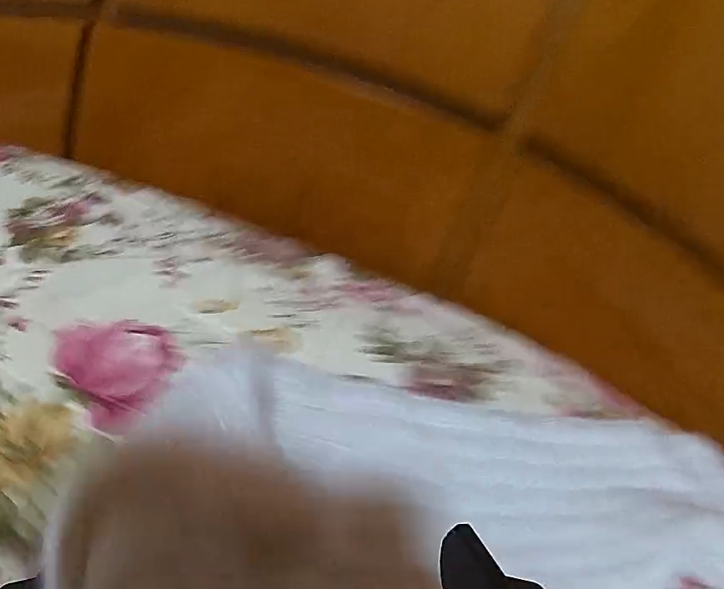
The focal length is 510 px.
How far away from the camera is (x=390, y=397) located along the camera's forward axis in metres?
0.226

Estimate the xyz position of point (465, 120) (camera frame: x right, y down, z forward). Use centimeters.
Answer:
(8.6, -14.2, 39.5)

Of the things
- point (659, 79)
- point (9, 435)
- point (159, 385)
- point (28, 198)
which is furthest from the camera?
point (659, 79)

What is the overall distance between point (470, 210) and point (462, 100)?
0.092 m

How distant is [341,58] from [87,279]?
0.889 ft

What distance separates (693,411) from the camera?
439 millimetres

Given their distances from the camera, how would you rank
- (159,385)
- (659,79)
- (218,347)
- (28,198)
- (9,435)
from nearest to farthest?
(9,435) → (159,385) → (218,347) → (28,198) → (659,79)

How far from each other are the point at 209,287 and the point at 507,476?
179mm

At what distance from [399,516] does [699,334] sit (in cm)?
38.9

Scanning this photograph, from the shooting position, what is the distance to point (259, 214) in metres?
0.463

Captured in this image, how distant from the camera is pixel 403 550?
0.169 m

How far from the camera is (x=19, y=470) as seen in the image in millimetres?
139

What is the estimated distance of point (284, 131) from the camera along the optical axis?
1.400 feet

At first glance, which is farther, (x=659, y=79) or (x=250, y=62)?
(x=250, y=62)

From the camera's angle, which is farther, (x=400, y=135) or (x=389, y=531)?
(x=400, y=135)

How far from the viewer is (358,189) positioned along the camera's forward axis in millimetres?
435

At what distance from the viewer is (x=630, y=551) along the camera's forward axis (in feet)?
0.702

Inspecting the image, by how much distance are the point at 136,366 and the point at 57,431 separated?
0.158 feet

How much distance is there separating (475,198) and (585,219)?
0.314ft

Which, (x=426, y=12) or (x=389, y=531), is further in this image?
(x=426, y=12)

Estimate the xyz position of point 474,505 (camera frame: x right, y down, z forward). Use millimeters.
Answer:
(50, 86, 200)

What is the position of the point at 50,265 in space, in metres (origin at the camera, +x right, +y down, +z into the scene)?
(-0.160, -0.022, 0.234)

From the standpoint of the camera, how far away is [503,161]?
1.323 feet
